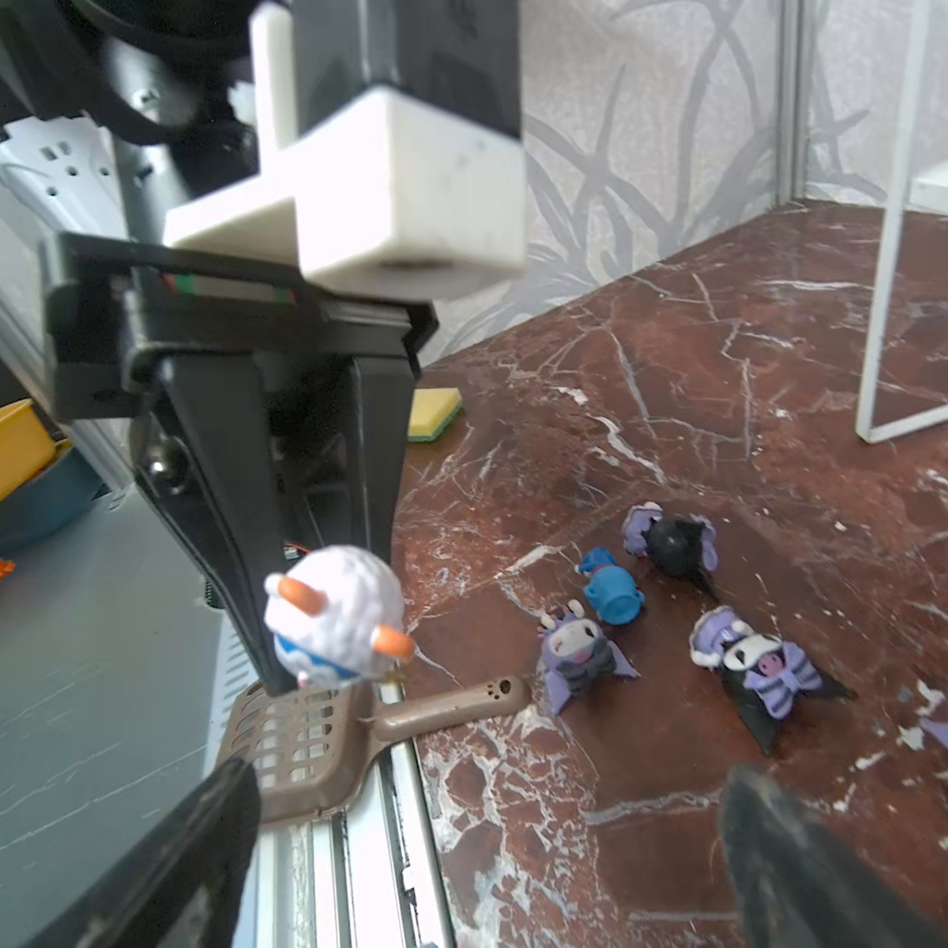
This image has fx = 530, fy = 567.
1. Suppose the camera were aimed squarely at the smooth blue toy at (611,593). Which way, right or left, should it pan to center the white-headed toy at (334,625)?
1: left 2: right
1
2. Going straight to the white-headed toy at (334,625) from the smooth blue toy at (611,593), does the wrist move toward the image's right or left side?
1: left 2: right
1
